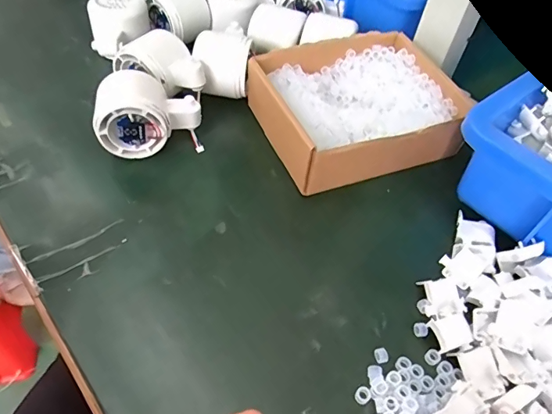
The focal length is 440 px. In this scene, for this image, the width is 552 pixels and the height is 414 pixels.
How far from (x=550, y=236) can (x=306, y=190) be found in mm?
181

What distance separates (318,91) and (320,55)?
0.049 metres

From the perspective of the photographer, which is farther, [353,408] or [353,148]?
[353,148]

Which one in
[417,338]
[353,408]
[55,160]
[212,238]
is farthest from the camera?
[55,160]

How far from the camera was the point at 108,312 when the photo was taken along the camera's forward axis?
0.282 meters

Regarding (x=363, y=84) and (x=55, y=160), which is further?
(x=363, y=84)

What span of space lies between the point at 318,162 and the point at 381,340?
0.452 feet

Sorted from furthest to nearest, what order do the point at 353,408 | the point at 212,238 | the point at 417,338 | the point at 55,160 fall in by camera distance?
the point at 55,160, the point at 212,238, the point at 417,338, the point at 353,408

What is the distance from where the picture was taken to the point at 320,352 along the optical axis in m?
0.283

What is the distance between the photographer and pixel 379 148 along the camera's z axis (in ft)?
1.166

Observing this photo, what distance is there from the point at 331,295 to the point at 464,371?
0.096 m

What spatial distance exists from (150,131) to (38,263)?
0.438 ft

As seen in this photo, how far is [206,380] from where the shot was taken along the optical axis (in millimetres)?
266

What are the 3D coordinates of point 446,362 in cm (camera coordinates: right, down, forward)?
(10.9, 10.0, 28.4)

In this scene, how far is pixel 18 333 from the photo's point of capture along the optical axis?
91.8 cm

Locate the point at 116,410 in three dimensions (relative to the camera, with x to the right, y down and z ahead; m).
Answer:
(-0.090, 0.116, 0.251)

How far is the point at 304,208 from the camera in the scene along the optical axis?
1.187 ft

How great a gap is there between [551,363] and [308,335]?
0.151 metres

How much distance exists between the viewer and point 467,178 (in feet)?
1.150

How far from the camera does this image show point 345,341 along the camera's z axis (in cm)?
29.0

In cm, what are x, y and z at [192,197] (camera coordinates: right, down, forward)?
(-6.7, -0.8, 35.7)

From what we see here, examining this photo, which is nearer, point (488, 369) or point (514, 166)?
point (488, 369)

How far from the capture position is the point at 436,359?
0.935 feet
